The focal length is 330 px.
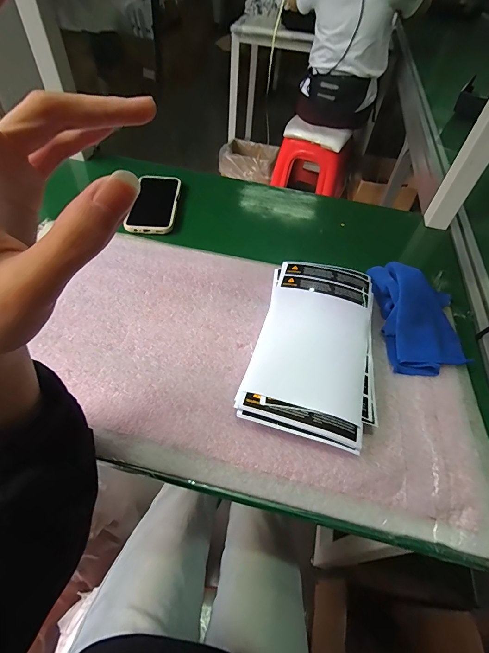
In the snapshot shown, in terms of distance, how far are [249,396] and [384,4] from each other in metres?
1.573

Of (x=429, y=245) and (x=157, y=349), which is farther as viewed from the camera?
(x=429, y=245)

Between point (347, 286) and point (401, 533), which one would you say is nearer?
point (401, 533)

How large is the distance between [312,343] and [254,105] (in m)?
2.316

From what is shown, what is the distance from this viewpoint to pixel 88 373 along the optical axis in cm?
38.0

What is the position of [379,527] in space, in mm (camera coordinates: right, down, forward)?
(131, 195, 323)

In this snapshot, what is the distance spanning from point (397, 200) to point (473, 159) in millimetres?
697

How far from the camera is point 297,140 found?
153.2cm

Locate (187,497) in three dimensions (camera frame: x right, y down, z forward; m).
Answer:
(-0.092, 0.276, 0.538)

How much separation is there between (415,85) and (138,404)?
1.437m

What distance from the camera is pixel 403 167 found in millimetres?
1119

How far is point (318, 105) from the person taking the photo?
4.707 feet

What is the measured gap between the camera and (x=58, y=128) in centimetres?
14.3

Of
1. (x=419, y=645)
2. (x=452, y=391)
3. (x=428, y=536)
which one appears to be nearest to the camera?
(x=428, y=536)

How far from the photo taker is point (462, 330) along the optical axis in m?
0.490

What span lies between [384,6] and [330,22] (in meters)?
0.190

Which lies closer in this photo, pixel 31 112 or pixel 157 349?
pixel 31 112

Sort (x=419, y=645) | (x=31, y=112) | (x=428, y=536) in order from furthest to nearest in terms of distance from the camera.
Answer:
(x=419, y=645) > (x=428, y=536) > (x=31, y=112)

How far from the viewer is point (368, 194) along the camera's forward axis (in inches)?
64.89

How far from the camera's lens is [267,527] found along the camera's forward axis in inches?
21.21

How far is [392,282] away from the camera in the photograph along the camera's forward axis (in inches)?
18.41

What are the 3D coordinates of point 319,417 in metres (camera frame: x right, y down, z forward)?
(0.078, 0.093, 0.344)

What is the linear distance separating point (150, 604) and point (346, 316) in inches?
18.10
